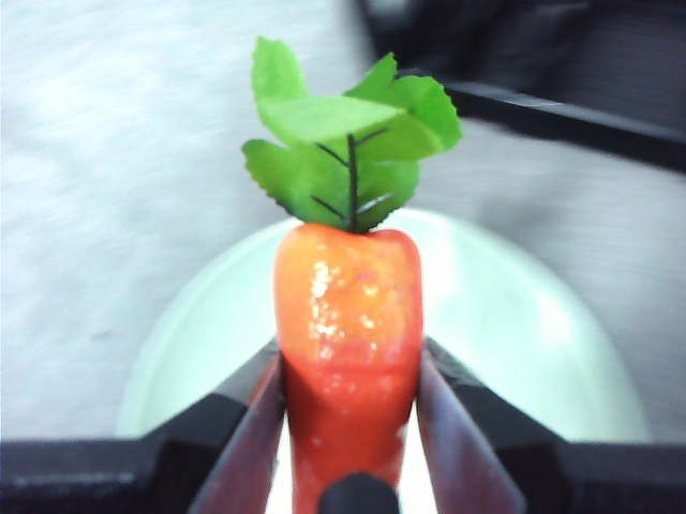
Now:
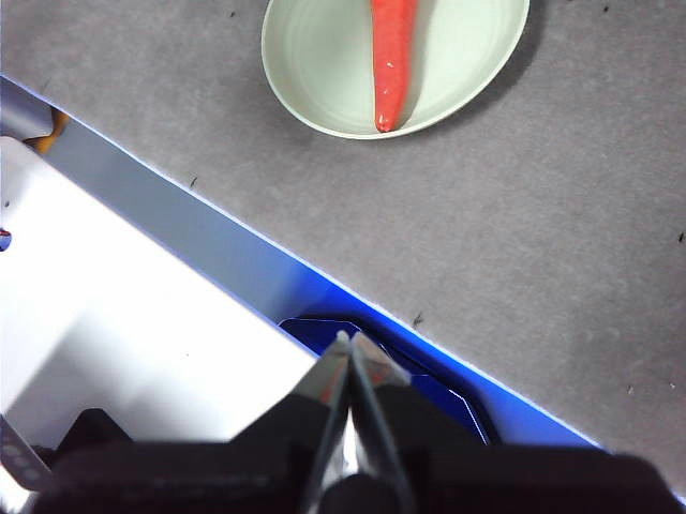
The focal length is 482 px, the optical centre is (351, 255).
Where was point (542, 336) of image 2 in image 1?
out of view
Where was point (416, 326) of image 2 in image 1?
out of view
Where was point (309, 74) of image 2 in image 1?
hidden
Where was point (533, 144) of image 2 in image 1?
out of view
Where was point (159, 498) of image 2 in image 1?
on the gripper
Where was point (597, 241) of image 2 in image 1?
out of view
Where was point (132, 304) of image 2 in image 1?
out of view
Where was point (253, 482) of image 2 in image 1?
on the gripper
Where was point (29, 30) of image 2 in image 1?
out of view
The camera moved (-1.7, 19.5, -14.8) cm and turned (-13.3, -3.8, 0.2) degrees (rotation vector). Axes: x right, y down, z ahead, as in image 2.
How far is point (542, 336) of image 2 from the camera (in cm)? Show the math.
Same point in image 1: out of view, so can't triangulate
Depth ≈ 29.5 cm
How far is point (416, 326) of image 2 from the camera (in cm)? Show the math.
Same point in image 1: out of view, so can't triangulate
Depth ≈ 32.0 cm
